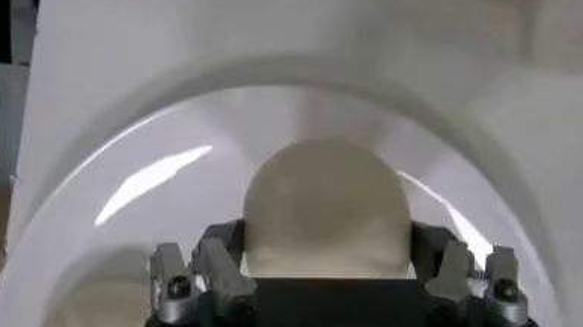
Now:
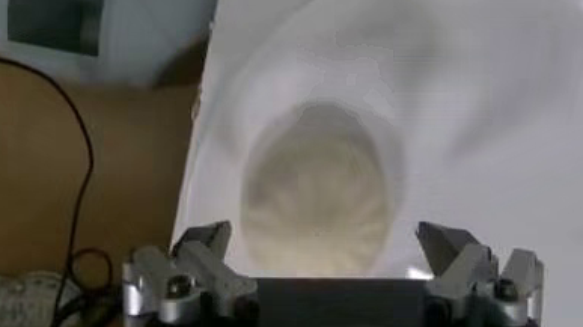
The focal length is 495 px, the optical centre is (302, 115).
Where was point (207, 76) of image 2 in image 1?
[9, 226]
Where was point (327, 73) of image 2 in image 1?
[118, 216]
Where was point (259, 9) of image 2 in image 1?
[56, 157]
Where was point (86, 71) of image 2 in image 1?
out of view
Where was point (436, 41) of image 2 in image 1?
[218, 175]
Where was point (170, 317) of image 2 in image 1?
on the gripper
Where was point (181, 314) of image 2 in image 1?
on the gripper
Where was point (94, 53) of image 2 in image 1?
out of view
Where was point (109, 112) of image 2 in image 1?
hidden
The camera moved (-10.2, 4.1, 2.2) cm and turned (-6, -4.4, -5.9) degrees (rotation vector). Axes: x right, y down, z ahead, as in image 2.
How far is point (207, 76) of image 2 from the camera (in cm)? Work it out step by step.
Same point in image 1: (9, 226)
Lens distortion: small
With the camera's turn undone = (9, 226) rotated by (6, 4.4, 5.9) degrees = (55, 142)
Parallax in x = 55 − 207 = -152 px
Pixels from centre = 55 − 302 = -247 px
Depth = (focal length × move right − pixels from centre × move ahead) ÷ parallax = (495 × (-10.2) − (-247) × 2.2) ÷ (-152) = (-5049 − (-543.4)) ÷ (-152) = -4505.6 ÷ (-152) = 29.6 cm
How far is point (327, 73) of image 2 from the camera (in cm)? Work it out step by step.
Same point in image 1: (118, 216)
Lens distortion: small
With the camera's turn undone = (118, 216) rotated by (6, 4.4, 5.9) degrees = (156, 144)
Parallax in x = 156 − 327 = -171 px
Pixels from centre = 156 − 302 = -146 px
Depth = (focal length × move right − pixels from centre × move ahead) ÷ parallax = (495 × (-10.2) − (-146) × 2.2) ÷ (-171) = (-5049 − (-321.2)) ÷ (-171) = -4727.8 ÷ (-171) = 27.6 cm
